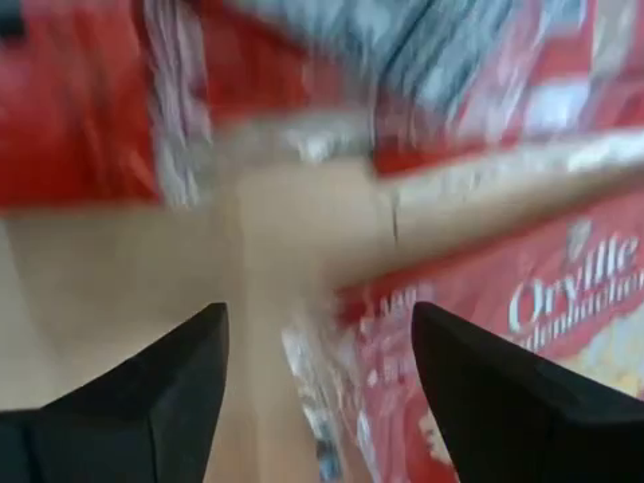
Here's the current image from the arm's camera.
Ignoring left-right and up-down, how far ahead of the fingers along the gripper's pointing direction is the popcorn bag @ (589, 287), in centimetres? Answer in JSON.
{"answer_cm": 3.0}
What left/right and up/down correction puts the red-backed bag @ (6, 82) dead ahead of the jaws, in centimetres? Answer in JSON. Positive means right and down.
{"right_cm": -5.5, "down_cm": -5.6}
What left-right shift would put the TCP in line with the popcorn bag @ (589, 287), in centimetres? Answer in JSON. Positive means right.
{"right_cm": 8.8}
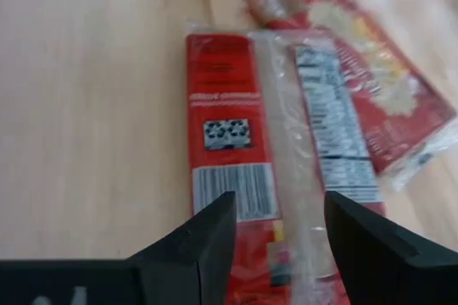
Ignoring left-right and up-down, how far ahead of the fingers along the gripper's pointing direction is the red-backed bag @ (215, 75), in centimetres? Answer in JSON.
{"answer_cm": 5.7}
What left/right and up/down correction puts the red-backed bag @ (215, 75) dead ahead of the jaws, in centimetres? Answer in JSON. Use signs: + is right and down.
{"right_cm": -3.4, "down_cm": -4.3}
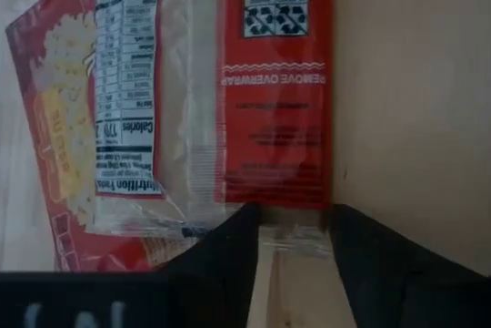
Ignoring left-right and up-down, how far ahead of the fingers along the gripper's pointing direction is the red-backed bag @ (275, 44), in centimetres? Answer in JSON.
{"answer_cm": 0.6}
What left/right and up/down correction puts the red-backed bag @ (275, 44) dead ahead of the jaws, in centimetres? Answer in JSON. Count right and down as positive.
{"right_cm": -0.9, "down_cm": -6.0}
